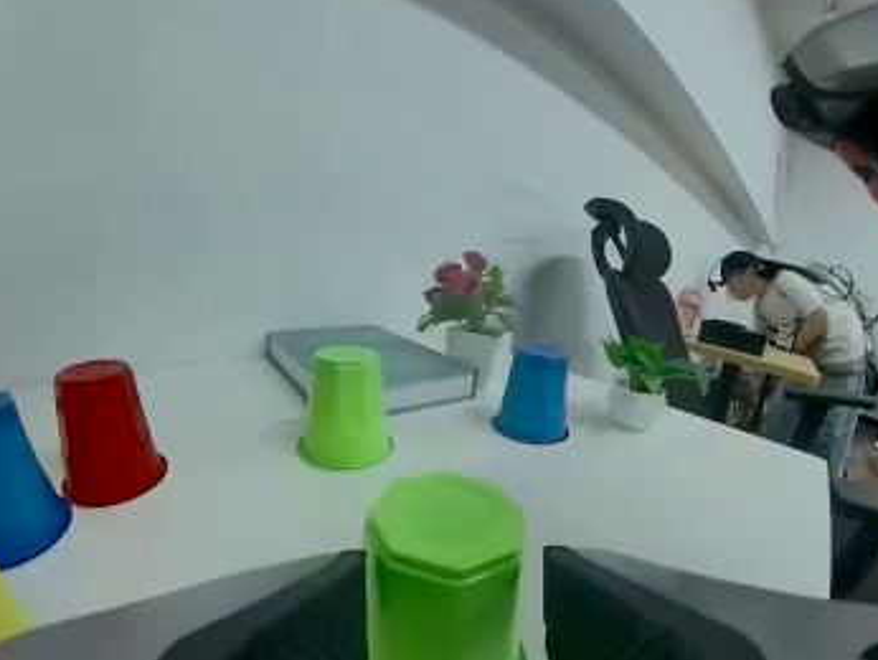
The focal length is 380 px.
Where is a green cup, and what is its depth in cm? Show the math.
Pixel: (346, 432)
Edges: (308, 407), (381, 407)
Apparent size = 381 - 308 = 73 px
Real size ~ 5.2 cm
Distance = focal length * real size / apparent size = 380 * 5.2 / 73 = 27.1 cm
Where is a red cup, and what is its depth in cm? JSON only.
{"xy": [115, 463], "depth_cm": 18.2}
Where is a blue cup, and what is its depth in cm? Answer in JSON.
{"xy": [531, 415], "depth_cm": 32.6}
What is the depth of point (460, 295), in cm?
43.4
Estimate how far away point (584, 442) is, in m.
0.338
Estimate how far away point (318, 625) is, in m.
0.070
